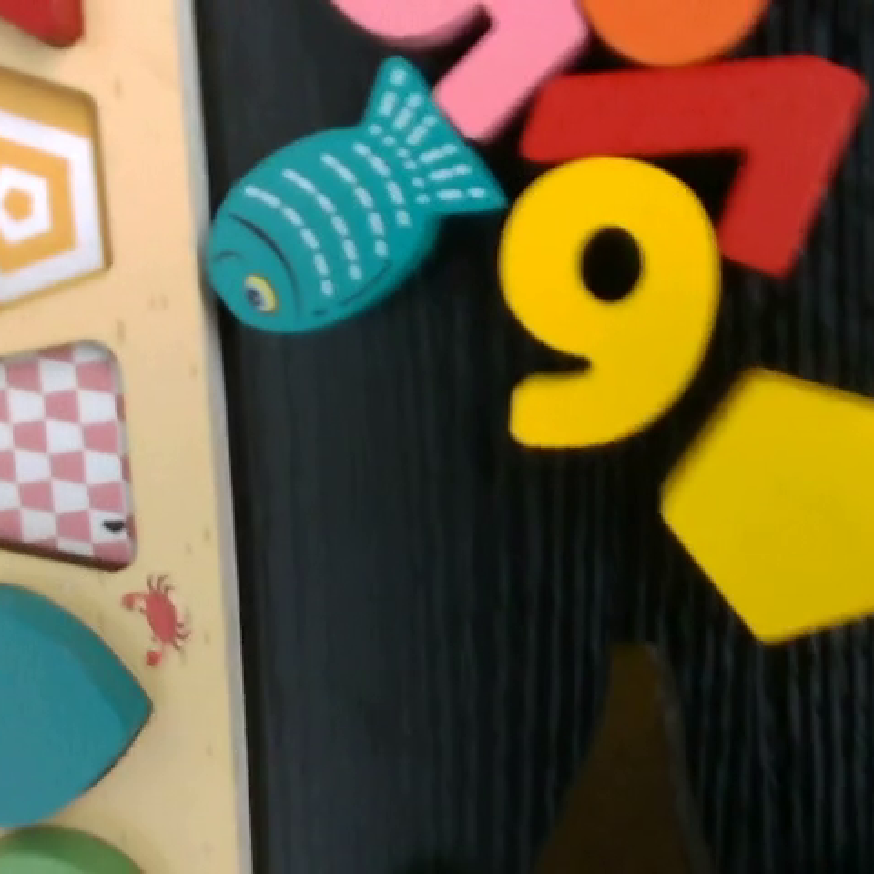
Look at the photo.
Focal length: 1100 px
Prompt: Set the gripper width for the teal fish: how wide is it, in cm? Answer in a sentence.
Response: Side to side, the width of the teal fish is about 2.3 centimeters.

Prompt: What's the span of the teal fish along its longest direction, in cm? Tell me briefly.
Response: Tip to tip, the teal fish measures about 3.8 centimeters.

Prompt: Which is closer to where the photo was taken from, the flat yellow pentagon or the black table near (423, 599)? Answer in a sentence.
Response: Depth-wise, of the flat yellow pentagon and the black table, the nearer is the flat yellow pentagon.

